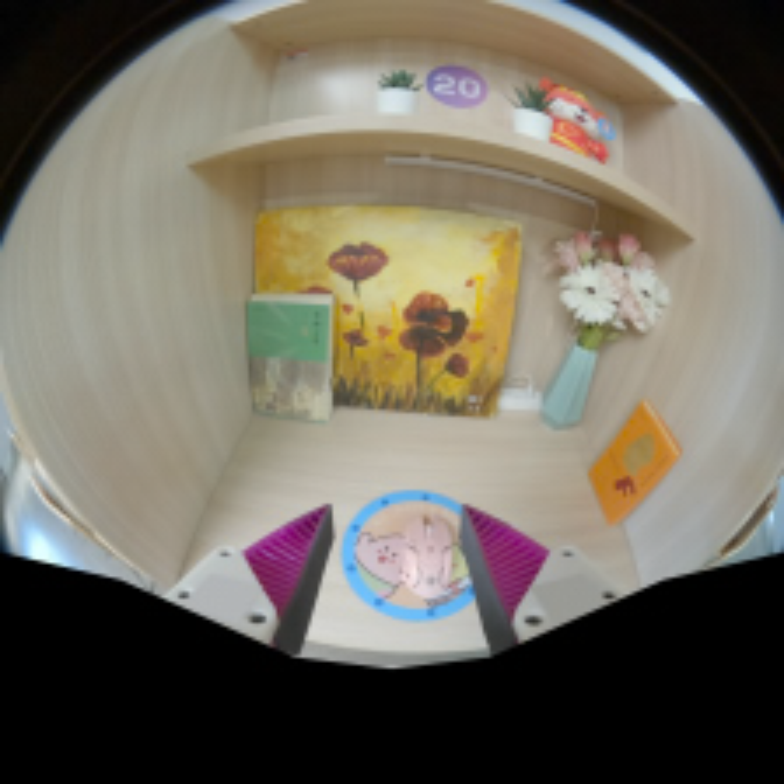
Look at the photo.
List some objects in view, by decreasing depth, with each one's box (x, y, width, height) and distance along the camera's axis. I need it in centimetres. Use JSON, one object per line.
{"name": "white power strip", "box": [497, 388, 45, 22], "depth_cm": 66.0}
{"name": "teal vase", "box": [542, 343, 56, 87], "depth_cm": 54.2}
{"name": "green book", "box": [248, 294, 84, 126], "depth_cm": 53.0}
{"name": "yellow flower painting", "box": [256, 206, 266, 210], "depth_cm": 52.9}
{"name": "flower bouquet", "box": [542, 231, 126, 196], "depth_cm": 38.8}
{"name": "orange book", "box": [588, 402, 94, 123], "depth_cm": 37.0}
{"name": "round blue coaster", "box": [340, 490, 136, 133], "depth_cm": 35.8}

